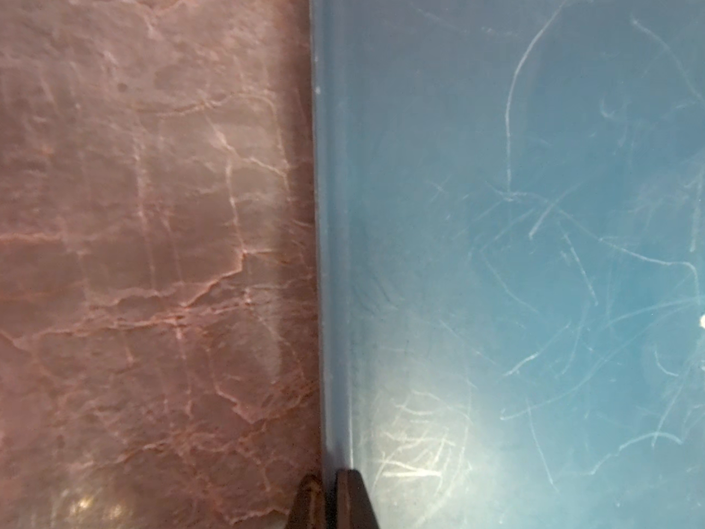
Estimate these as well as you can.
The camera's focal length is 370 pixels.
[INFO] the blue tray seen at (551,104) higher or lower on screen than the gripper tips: Higher
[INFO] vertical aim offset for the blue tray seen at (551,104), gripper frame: 8.3 cm up
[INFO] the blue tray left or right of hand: Right
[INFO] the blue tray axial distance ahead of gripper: 4.9 cm
